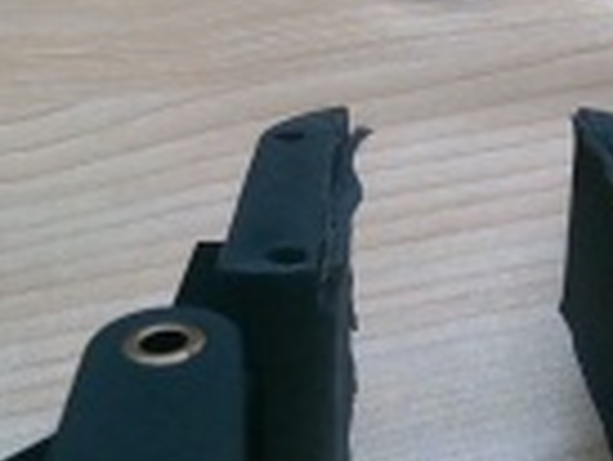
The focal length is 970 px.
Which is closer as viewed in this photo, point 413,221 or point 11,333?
point 11,333

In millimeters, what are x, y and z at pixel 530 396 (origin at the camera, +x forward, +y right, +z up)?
(156, 36, -26)

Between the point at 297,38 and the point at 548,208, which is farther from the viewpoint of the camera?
the point at 297,38

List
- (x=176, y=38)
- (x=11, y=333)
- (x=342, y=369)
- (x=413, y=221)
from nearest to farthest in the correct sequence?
(x=342, y=369), (x=11, y=333), (x=413, y=221), (x=176, y=38)

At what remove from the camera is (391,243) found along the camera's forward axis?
180 millimetres

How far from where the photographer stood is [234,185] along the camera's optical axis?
0.623ft

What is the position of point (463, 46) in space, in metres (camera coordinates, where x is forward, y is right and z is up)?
(0.226, 0.037, 0.044)

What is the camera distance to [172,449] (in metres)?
0.060

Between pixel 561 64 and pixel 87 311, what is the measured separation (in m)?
0.123

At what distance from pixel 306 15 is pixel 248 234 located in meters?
0.163

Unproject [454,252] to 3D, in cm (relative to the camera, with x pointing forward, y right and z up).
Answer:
(17.8, 2.7, -0.4)

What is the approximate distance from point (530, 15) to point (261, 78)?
0.073 meters

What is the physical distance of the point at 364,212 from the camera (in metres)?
0.185

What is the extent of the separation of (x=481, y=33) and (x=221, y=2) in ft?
0.211

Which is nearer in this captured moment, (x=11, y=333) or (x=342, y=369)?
(x=342, y=369)

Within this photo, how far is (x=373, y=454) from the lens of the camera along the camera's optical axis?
14.8 centimetres

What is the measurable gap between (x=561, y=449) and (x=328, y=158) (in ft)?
0.259

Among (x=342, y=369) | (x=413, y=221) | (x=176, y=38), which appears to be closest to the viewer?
(x=342, y=369)

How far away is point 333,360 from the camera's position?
0.078m

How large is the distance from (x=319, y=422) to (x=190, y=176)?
11.7 centimetres

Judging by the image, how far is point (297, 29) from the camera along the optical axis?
9.07 inches

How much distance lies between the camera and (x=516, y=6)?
240mm

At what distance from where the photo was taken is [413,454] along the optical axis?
14.8 centimetres
